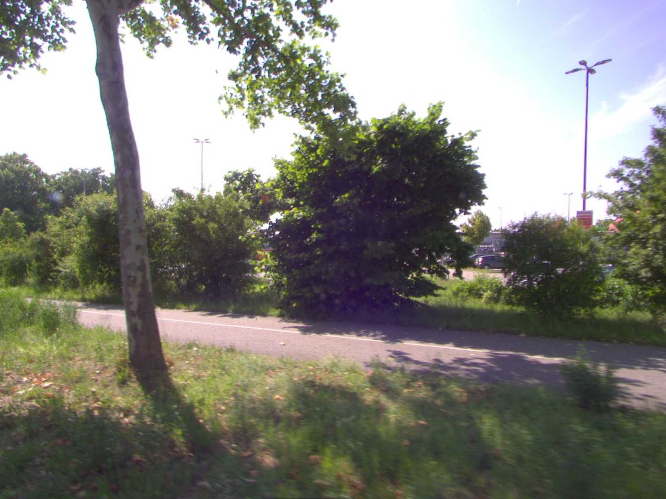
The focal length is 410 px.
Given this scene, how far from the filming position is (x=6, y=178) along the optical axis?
68403 millimetres

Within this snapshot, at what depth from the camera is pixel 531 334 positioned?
8.01 meters

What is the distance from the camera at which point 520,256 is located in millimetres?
9551

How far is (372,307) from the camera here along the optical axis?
32.6ft

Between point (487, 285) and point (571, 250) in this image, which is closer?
point (571, 250)

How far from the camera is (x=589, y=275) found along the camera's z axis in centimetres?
861

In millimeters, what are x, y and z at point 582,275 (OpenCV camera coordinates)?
(5362, 543, 9136)

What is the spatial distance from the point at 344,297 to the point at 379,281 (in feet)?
4.61

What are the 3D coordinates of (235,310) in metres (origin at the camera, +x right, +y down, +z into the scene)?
(-2.81, 1.67, 11.55)

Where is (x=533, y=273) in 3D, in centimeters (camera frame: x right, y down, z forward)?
(425, 50, 898)

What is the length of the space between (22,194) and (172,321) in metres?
79.9

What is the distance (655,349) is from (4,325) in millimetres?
11510

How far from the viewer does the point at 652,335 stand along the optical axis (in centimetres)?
745

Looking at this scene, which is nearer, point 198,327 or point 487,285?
point 198,327

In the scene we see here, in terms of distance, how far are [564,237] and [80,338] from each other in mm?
9824

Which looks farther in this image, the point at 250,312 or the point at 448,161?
the point at 250,312

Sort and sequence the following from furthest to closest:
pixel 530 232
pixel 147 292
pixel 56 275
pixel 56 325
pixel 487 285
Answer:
pixel 56 275 → pixel 487 285 → pixel 530 232 → pixel 56 325 → pixel 147 292

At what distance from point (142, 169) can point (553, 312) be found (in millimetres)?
8267

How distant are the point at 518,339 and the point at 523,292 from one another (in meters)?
1.68

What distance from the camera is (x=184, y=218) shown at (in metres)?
13.4

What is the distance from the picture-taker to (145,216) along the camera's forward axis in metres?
4.55

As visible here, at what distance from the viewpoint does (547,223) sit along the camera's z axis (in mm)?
9617

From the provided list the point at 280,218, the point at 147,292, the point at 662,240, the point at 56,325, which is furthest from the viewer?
the point at 280,218
